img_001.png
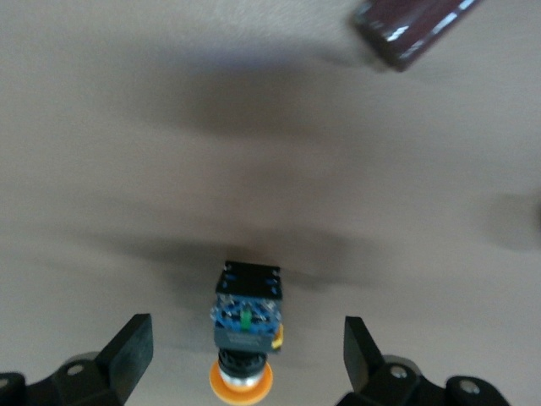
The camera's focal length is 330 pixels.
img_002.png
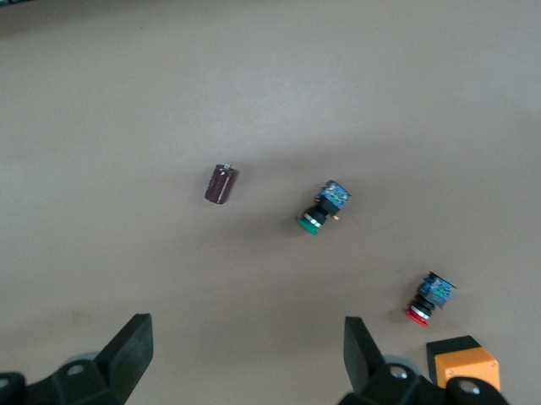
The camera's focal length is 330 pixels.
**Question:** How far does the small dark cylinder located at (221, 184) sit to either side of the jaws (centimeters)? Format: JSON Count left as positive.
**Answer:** {"left_cm": 5.7}

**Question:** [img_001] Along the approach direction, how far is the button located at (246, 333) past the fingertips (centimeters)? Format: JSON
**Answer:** {"estimate_cm": 1.0}

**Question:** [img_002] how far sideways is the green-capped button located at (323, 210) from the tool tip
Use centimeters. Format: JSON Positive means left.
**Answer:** {"left_cm": -8.6}

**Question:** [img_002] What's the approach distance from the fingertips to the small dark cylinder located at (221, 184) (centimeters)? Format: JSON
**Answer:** {"estimate_cm": 30.4}

